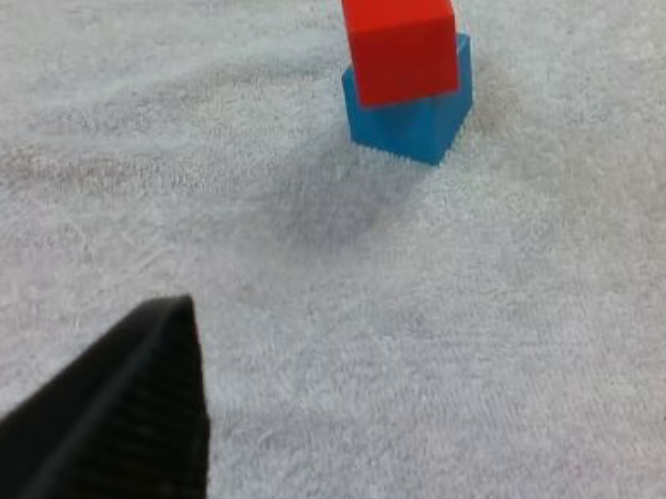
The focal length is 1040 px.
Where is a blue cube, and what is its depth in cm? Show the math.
Location: (419, 129)
Edge pixels: (347, 115), (471, 95)
Size in pixels = √((471 - 347)² + (115 - 95)²) = 126 px
Physical size ≈ 5.3 cm
Depth = focal length · physical size / size in pixels = 1040 · 5.3 / 126 = 43.7 cm
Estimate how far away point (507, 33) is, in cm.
48.6
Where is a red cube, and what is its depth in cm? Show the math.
Location: (395, 4)
Edge pixels: (349, 37), (454, 19)
Size in pixels = √((454 - 349)² + (37 - 19)²) = 107 px
Physical size ≈ 3.9 cm
Depth = focal length · physical size / size in pixels = 1040 · 3.9 / 107 = 37.9 cm
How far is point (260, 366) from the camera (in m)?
0.37
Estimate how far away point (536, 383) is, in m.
0.36
